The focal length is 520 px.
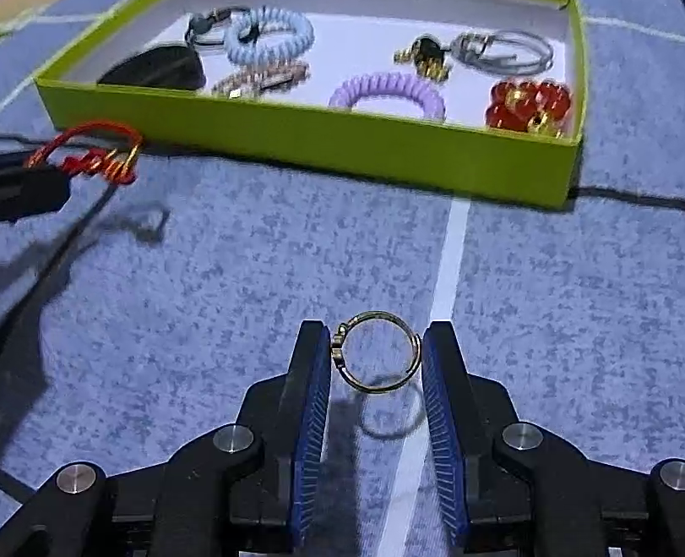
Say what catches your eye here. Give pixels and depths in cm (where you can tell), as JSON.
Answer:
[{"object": "gold ring", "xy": [380, 352]}, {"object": "blue bed cover", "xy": [629, 318], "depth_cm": 15.5}]

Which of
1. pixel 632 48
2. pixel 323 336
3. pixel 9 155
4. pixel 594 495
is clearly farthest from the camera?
pixel 632 48

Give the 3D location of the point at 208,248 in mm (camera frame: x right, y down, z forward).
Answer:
(-51, -11, 195)

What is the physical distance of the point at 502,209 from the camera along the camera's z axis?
0.191m

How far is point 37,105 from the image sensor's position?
28.5 centimetres

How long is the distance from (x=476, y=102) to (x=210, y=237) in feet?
0.449

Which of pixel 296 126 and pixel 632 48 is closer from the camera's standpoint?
pixel 296 126

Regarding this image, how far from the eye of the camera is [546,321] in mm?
159

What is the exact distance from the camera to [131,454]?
0.478 feet

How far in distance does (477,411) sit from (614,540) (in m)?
0.034

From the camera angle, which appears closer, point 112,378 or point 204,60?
point 112,378

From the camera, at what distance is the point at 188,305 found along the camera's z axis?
0.180 metres

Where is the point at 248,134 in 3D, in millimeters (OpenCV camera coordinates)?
(-39, -59, 207)

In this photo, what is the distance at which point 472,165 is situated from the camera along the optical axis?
0.603 ft

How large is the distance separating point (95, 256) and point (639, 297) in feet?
0.680

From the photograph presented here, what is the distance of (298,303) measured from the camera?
6.92 inches

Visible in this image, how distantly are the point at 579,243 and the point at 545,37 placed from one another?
6.34 inches

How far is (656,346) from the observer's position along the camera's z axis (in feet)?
0.483
